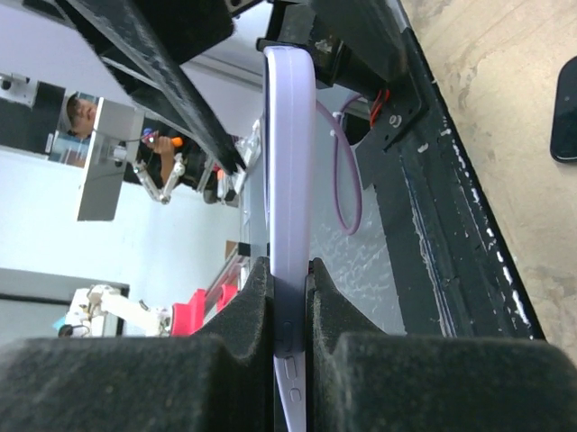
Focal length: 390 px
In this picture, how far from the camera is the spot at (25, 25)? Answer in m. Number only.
0.807
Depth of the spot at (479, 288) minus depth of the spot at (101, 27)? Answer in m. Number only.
0.153
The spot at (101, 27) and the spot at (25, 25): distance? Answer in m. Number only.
0.883
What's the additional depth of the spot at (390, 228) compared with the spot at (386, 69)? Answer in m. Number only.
0.247
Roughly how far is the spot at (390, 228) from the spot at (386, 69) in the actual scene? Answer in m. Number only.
0.265
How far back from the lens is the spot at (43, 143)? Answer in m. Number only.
1.102
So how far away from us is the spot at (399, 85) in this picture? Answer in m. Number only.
0.423
